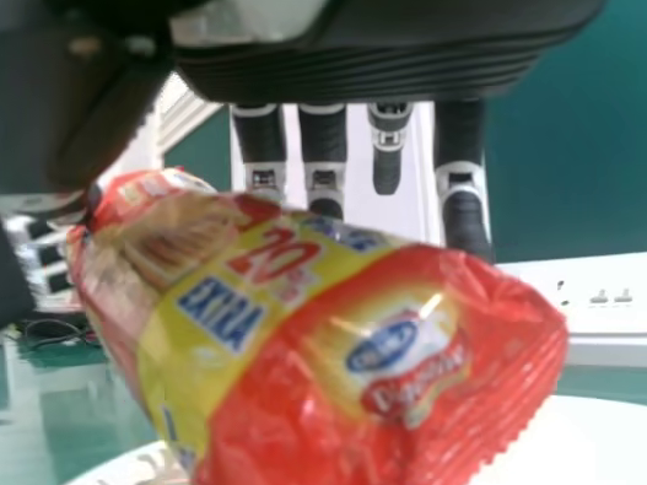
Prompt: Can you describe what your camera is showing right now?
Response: A shiny wrapped food packet, mostly red and yellow, is held up close to the camera by a dark gripper. Black and silver robotic fingers hang down behind it, and there are white round surfaces on a glossy green tabletop below. In the background are a teal wall and a white panel with sockets.

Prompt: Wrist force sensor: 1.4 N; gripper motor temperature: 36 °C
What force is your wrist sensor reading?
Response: My wrist force sensor is reading 1.4 N.

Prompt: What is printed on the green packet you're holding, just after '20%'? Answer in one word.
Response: Red-not-green

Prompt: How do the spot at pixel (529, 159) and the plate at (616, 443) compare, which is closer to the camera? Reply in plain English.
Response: The plate at (616, 443) is nearer.

